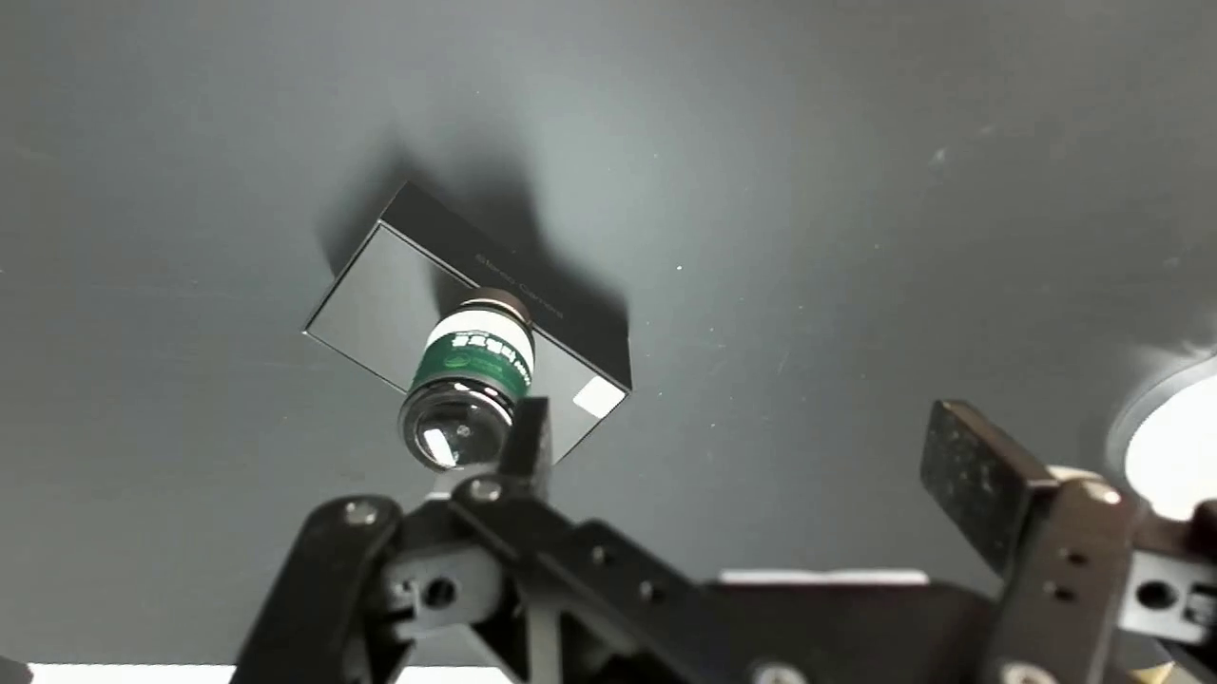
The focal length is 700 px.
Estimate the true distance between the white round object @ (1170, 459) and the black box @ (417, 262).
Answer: 644 mm
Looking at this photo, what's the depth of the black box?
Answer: 428 mm
